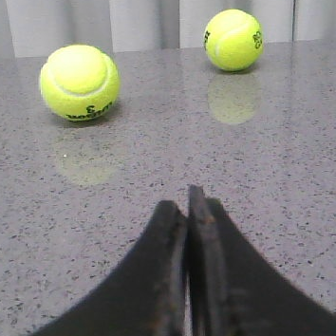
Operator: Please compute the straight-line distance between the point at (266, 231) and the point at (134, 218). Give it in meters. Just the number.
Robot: 0.079
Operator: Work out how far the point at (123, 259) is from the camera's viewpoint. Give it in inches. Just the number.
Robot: 3.5
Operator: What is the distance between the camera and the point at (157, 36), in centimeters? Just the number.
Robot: 65.3
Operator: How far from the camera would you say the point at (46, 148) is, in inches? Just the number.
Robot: 15.3
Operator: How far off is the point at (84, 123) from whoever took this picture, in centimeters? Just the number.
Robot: 43.0
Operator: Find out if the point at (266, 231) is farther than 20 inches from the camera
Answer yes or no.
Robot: No
